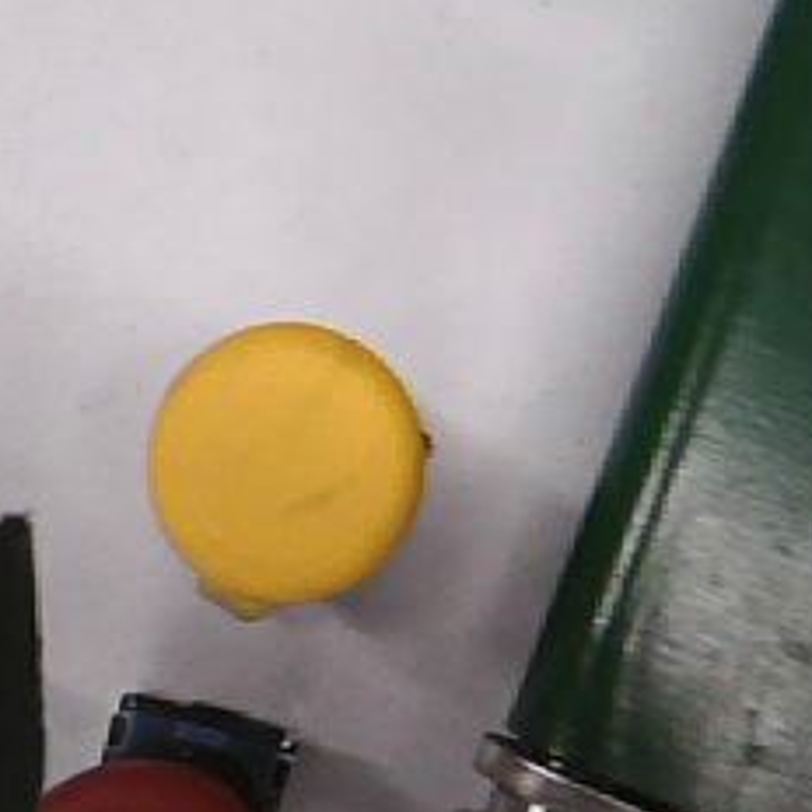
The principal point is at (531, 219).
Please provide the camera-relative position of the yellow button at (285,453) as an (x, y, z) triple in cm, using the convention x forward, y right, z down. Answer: (23.7, -3.4, 3.2)
